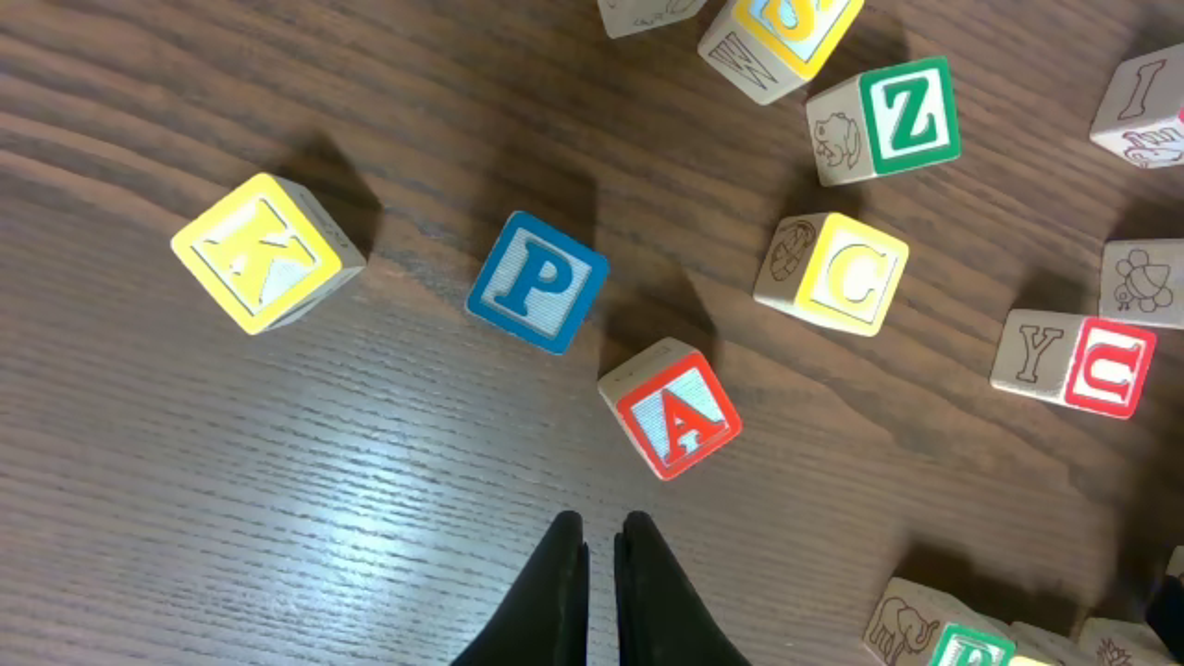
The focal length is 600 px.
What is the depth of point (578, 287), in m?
0.164
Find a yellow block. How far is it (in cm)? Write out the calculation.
Location: (857, 261)
Edges: (833, 326), (870, 228)
Size in pixels = sqrt((870 - 833)^2 + (326 - 228)^2) = 105 px
Real size: about 3.1 cm
Depth = focal length * real size / size in pixels = 600 * 3.1 / 105 = 17.7 cm
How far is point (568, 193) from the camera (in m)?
0.190
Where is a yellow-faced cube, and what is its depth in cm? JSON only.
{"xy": [265, 248], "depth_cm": 14.9}
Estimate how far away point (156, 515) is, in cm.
18.1
